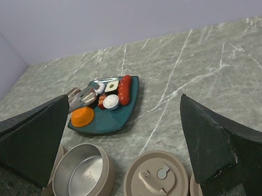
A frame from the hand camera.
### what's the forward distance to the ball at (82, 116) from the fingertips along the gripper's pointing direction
Only counting the approach direction, the ball at (82, 116) is forward of the fingertip plane by 156 mm.

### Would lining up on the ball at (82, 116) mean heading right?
Nope

